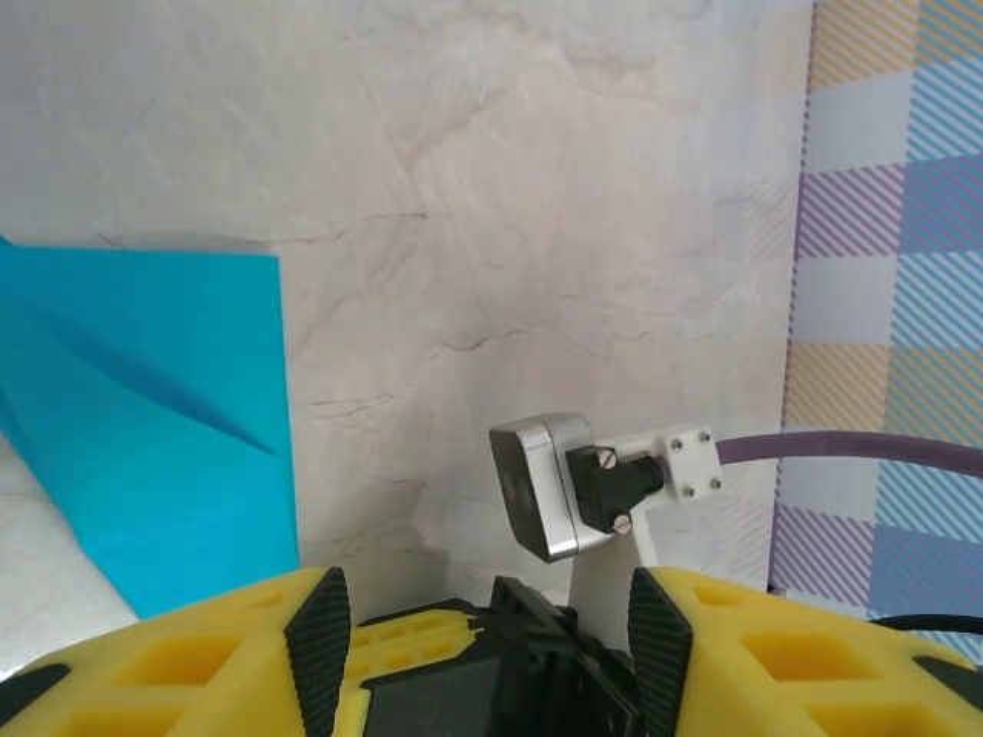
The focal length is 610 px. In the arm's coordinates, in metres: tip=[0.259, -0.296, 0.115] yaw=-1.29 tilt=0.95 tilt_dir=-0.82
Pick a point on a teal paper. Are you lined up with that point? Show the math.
Teal paper: at (145, 415)
Spot straight below the gripper: (188, 492)
Error right in the image ≈ -0.009 m
Error up in the image ≈ 0.021 m
Image right, in the arm's axes = (cos(yaw), sin(yaw)) = (cos(-1.29), sin(-1.29)) = (0.277, -0.961)
Image up, in the arm's axes = (-sin(yaw), cos(yaw)) = (0.961, 0.277)
Move = error right × image right + error up × image up = -0.009 × (0.277, -0.961) + 0.021 × (0.961, 0.277) = (0.018, 0.014) m
New position = tip + move = (0.259, -0.296) + (0.018, 0.014) = (0.277, -0.282) m
Distance to move = √(0.018² + 0.014²) = 0.023 m
Lined up (within 0.02 m)? 0.023 ≥ 0.02, so no
